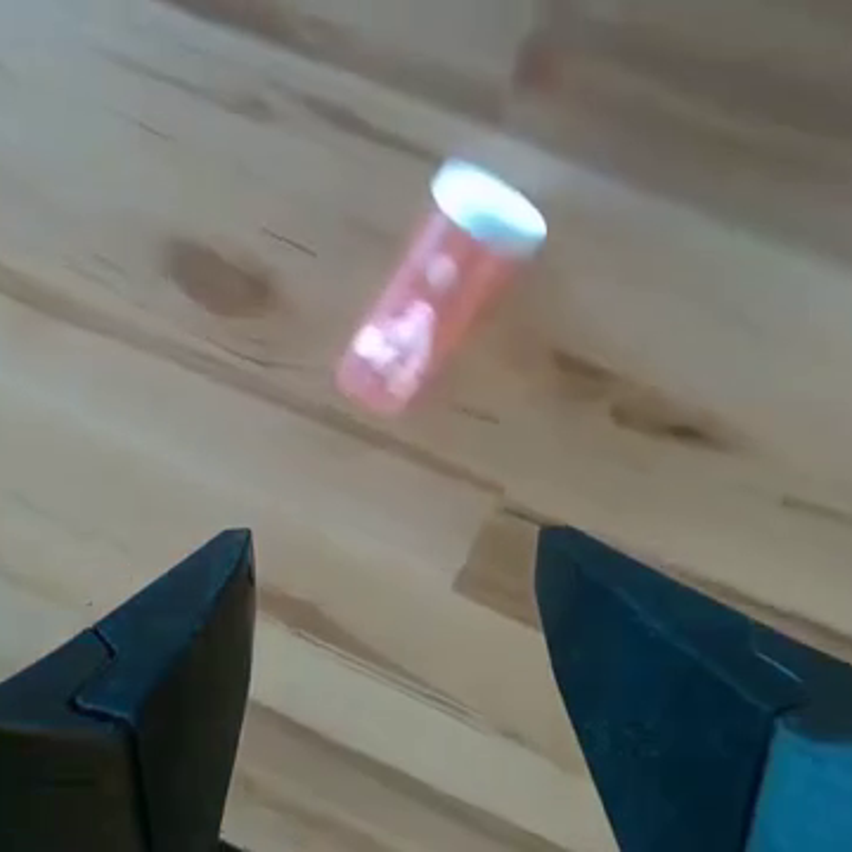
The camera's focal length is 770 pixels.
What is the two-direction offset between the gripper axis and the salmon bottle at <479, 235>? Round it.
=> right by 3 centimetres, then up by 3 centimetres
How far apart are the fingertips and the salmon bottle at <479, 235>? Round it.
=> 11 centimetres
